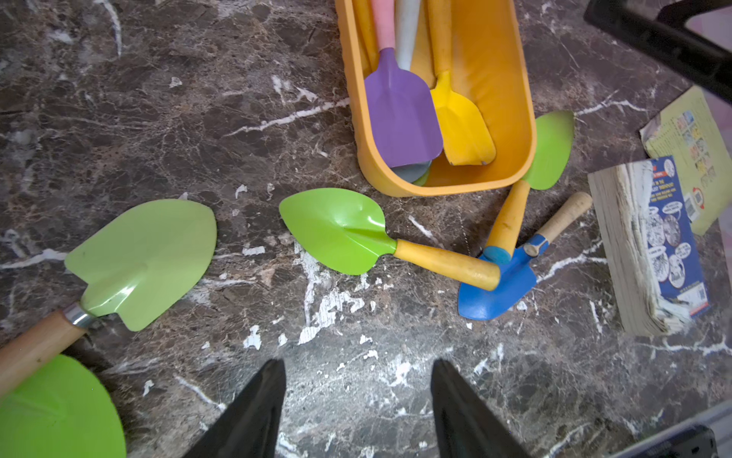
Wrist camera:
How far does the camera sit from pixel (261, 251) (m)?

0.227 metres

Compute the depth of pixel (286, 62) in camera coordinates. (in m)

0.247 metres

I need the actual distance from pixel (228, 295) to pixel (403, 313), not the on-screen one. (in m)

0.161 metres

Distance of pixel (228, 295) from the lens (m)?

0.217 metres

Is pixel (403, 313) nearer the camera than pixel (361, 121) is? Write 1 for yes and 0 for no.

0

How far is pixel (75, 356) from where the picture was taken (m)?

0.188 metres

